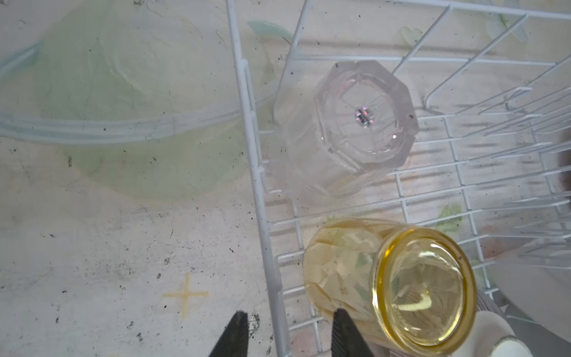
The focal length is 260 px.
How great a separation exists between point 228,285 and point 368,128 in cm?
16.1

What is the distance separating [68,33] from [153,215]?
16.1 centimetres

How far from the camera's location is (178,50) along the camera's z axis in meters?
0.24

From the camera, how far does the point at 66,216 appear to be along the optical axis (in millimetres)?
195

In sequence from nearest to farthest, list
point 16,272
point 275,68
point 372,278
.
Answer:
1. point 372,278
2. point 16,272
3. point 275,68

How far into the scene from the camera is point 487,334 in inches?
7.05

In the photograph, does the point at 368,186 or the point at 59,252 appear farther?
the point at 368,186

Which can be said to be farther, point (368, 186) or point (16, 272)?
point (368, 186)

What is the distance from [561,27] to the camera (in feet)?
1.39

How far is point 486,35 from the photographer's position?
0.37 metres

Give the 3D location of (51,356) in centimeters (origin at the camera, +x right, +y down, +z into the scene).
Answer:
(-15.9, 11.4, 17.8)

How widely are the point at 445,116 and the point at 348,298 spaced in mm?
267

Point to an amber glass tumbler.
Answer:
(390, 284)

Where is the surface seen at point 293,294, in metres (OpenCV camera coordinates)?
(0.007, 0.097, 0.227)

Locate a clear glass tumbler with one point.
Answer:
[346, 135]

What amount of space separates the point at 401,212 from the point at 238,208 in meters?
0.17

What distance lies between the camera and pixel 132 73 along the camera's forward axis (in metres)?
0.23

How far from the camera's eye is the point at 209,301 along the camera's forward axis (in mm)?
209

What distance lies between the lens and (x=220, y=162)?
0.762 ft
